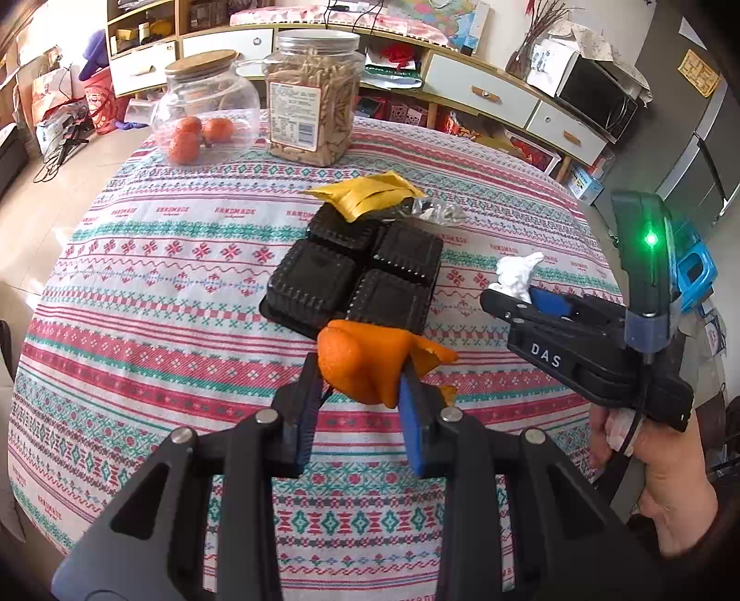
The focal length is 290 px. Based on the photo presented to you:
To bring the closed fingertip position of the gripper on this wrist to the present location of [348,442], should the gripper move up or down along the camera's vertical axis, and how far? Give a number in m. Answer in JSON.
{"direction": "down", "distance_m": 0.057}

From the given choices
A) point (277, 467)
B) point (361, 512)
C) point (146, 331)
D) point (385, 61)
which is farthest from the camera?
point (385, 61)

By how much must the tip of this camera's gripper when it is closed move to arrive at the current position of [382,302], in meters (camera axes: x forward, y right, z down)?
(0.045, 0.016, -0.028)

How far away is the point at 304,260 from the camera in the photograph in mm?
181

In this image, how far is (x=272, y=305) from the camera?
0.593ft

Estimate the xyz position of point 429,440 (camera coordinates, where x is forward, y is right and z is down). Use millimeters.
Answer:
(67, 19, 40)

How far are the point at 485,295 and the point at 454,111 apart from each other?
1.051 m

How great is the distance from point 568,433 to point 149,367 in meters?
0.343

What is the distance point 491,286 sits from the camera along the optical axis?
0.704ft

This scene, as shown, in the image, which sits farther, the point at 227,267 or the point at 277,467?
the point at 227,267

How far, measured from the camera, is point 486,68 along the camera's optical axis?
713mm

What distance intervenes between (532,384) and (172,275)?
31.4 centimetres

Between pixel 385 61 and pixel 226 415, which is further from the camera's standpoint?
pixel 385 61

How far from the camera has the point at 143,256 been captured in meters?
0.199

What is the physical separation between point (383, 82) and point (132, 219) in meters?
0.921

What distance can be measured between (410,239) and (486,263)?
106mm

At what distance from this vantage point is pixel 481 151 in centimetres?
39.7

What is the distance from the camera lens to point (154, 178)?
251mm

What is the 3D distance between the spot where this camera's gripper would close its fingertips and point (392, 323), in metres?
0.046

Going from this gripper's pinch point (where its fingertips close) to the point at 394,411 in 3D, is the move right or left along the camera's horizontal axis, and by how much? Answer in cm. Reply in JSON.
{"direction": "right", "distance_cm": 2.4}

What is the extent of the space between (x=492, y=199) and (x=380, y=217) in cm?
20.7

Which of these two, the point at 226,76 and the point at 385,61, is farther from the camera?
the point at 385,61

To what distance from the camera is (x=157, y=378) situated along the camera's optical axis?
0.153 m

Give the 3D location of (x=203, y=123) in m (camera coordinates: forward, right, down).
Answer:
(0.243, -0.173, -0.188)

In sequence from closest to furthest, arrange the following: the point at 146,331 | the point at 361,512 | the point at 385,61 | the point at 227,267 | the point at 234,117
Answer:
1. the point at 361,512
2. the point at 146,331
3. the point at 227,267
4. the point at 234,117
5. the point at 385,61

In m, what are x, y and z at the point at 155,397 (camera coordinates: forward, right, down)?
(0.146, -0.136, 0.072)

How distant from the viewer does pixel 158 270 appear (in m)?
0.194
